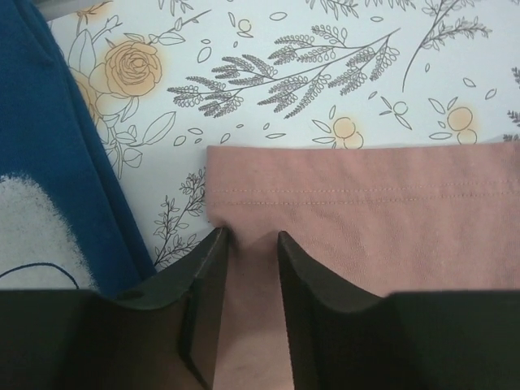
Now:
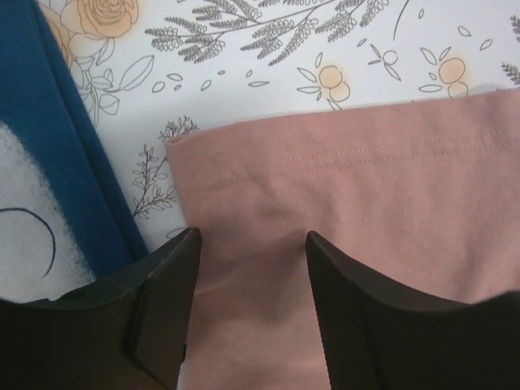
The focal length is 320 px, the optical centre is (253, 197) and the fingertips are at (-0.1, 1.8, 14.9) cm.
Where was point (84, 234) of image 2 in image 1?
[108, 287]
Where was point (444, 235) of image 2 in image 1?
[471, 277]
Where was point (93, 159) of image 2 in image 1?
[117, 211]
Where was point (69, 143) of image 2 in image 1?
[95, 197]
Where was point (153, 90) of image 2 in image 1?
[175, 144]
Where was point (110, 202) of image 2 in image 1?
[133, 253]
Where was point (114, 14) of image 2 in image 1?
[139, 74]
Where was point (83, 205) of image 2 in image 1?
[108, 258]
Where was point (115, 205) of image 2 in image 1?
[138, 255]
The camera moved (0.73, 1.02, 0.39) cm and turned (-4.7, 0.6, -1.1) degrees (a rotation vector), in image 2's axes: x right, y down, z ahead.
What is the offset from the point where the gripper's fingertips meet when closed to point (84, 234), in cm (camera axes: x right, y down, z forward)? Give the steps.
Same point in image 1: (108, 287)
Lens distortion: small
Without the rotation = (108, 287) rotated by (4.7, -0.6, 1.1) degrees = (105, 257)
Parallax in y = 257 - 234 = 23 px
Pixels from centre = 257 - 197 = 60 px
Depth = (focal length * move down - pixels from centre * move ahead) / parallax = (320 * 1.02 - 60 * 0.39) / 23 = (326.4 - 23.4) / 23 = 303 / 23 = 13.2 cm
Right of the camera = (x - centre x) * depth / focal length = (84 - 253) * 13.2 / 320 = -7.0 cm
Down from the camera = (y - centre y) * depth / focal length = (234 - 197) * 13.2 / 320 = 1.5 cm
Offset = (right, down, depth) - fingertips = (-7.0, 1.5, 13.2) - (-0.1, 1.8, 14.9) = (-6.9, -0.3, -1.7) cm
Between the fingers? no
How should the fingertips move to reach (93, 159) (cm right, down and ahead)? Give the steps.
Same point in image 1: (117, 211)
Lens distortion: small
Without the rotation = (117, 211) rotated by (4.7, -0.6, 1.1) degrees = (113, 182)
Parallax in y = 182 - 159 = 23 px
Pixels from centre = 182 - 197 = -15 px
Depth = (focal length * move down - pixels from centre * move ahead) / parallax = (320 * 1.02 - (-15) * 0.39) / 23 = (326.4 - (-5.85)) / 23 = 332.25 / 23 = 14.4 cm
Right of the camera = (x - centre x) * depth / focal length = (93 - 253) * 14.4 / 320 = -7.2 cm
Down from the camera = (y - centre y) * depth / focal length = (159 - 197) * 14.4 / 320 = -1.7 cm
Offset = (right, down, depth) - fingertips = (-7.2, -1.7, 14.4) - (-0.1, 1.8, 14.9) = (-7.1, -3.5, -0.5) cm
Between the fingers? no
